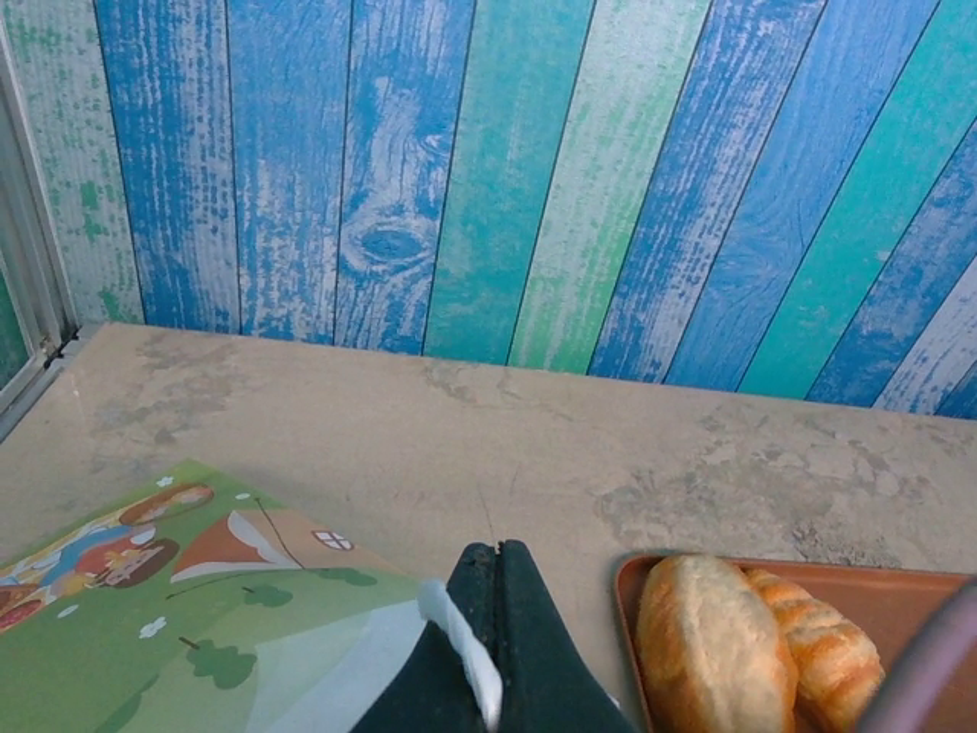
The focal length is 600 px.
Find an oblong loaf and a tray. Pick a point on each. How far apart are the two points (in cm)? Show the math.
Oblong loaf: pixel (718, 665), depth ~ 34.7 cm
Tray: pixel (890, 602), depth ~ 47.6 cm
Gap in the image plane ~ 19.0 cm
Depth gap = 47.6 - 34.7 = 12.9 cm
Total distance = sqrt(gap in the image plane**2 + depth gap**2) = sqrt(19.0**2 + 12.9**2) = 23.0 cm
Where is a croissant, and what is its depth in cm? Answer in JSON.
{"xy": [835, 655], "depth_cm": 37.6}
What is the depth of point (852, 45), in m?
0.507
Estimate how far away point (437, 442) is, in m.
0.532
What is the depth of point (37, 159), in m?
0.506
